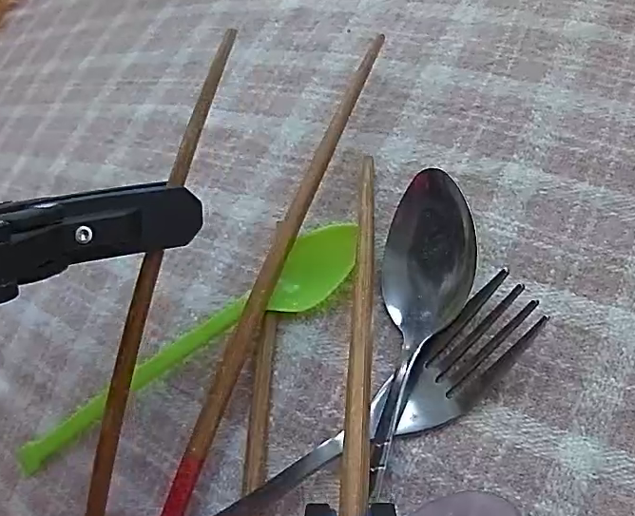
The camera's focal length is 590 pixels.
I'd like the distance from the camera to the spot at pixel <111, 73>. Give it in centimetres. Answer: 33.2 cm.
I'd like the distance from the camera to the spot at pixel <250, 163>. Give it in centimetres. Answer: 24.2 cm.
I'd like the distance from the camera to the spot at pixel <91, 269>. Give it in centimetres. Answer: 25.7 cm.
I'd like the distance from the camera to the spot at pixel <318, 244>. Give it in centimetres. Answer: 19.9 cm.
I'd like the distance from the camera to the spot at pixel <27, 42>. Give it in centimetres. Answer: 43.3 cm.
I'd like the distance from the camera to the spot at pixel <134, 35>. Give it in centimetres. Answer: 34.2 cm.
